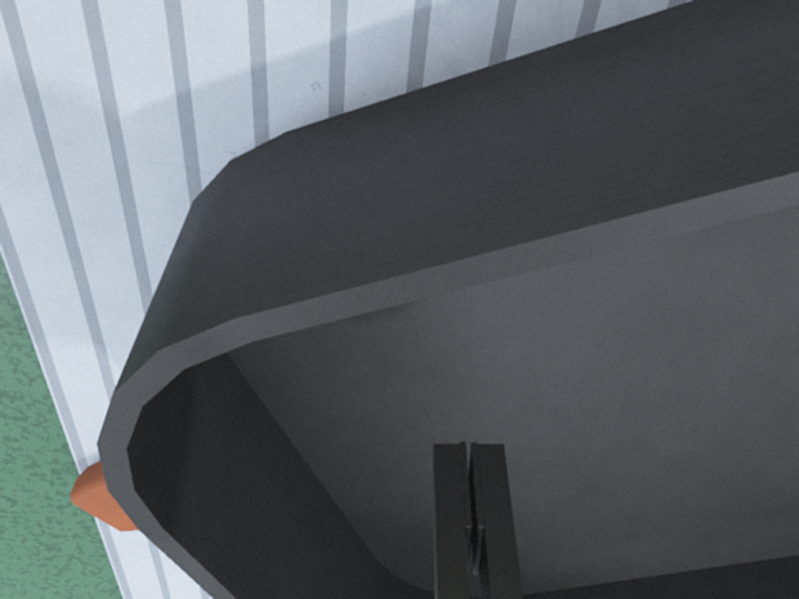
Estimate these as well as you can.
**Question:** How far is the bin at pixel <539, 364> in front of your fingers, counting only the direction they point?
[A] 11 cm [B] 3 cm [C] 5 cm
**Answer:** C

**Question:** The spot at pixel <9, 447>, left or right of the fingertips, and how much?
[A] left by 14 cm [B] right by 14 cm
**Answer:** A

**Question:** What is the remaining forward travel for the fingers to reach the spot at pixel <760, 561>?
[A] 8 cm [B] 6 cm [C] 4 cm [D] 3 cm
**Answer:** B

**Question:** Gripper aimed at the bin, within 1.7 cm?
[A] No [B] Yes
**Answer:** A

**Question:** Is the spot at pixel <637, 424> positioned to the left or right of the gripper in this frame?
[A] right [B] left
**Answer:** A

**Question:** Give me the range from the camera to the spot at pixel <637, 424>.
[A] 30 cm [B] 21 cm
**Answer:** B

